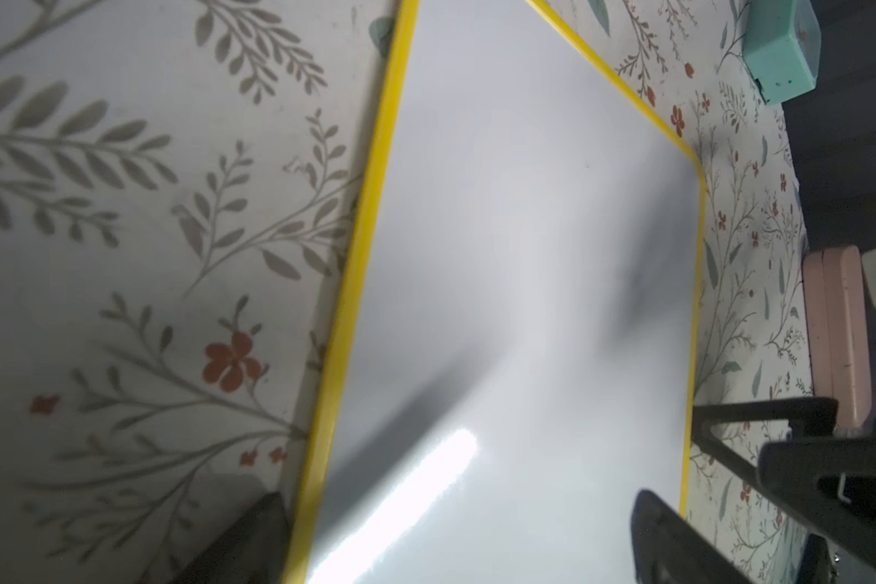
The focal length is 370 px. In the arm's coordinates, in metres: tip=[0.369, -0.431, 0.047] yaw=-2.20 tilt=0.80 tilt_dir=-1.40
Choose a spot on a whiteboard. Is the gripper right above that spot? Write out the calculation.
Whiteboard: at (502, 414)
Going straight down, the gripper lands at: (409, 478)
Offset right in the picture ≈ 0.038 m
Offset up in the picture ≈ 0.014 m
Picture right, in the arm's axes = (cos(yaw), sin(yaw)) = (cos(-2.20), sin(-2.20)) = (-0.589, -0.808)
Picture up, in the arm's axes = (-sin(yaw), cos(yaw)) = (0.808, -0.589)
Move = offset right · picture right + offset up · picture up = 0.038 · (-0.589, -0.808) + 0.014 · (0.808, -0.589) = (-0.011, -0.039) m
New position = tip + move = (0.369, -0.431) + (-0.011, -0.039) = (0.358, -0.470) m
Length of the move = √((-0.011)² + (-0.039)²) = 0.041 m
Lined up (within 0.02 m)? 0.041 ≥ 0.02, so no
